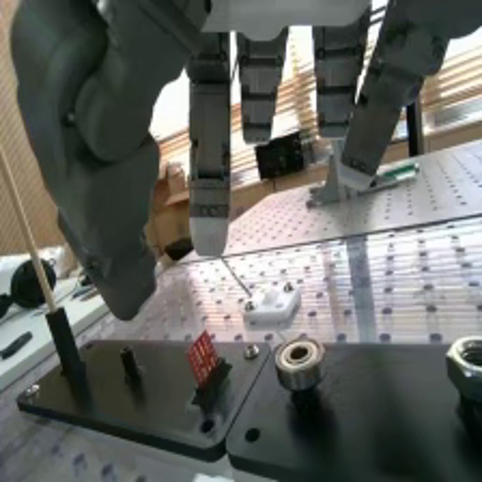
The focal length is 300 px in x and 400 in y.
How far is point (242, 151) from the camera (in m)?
3.028
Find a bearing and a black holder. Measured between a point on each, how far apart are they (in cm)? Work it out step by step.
Bearing: at (300, 364), depth ≈ 13.6 cm
Black holder: at (214, 386), depth ≈ 16.7 cm
Offset across the image ≈ 4.7 cm
Depth offset = 16.7 - 13.6 = 3.1 cm
Straight-line distance = sqrt(offset across the image^2 + depth offset^2) = sqrt(4.7^2 + 3.1^2) = 5.6 cm
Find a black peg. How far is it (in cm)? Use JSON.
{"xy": [130, 362], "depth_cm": 20.4}
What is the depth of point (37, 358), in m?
0.543
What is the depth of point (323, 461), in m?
0.113
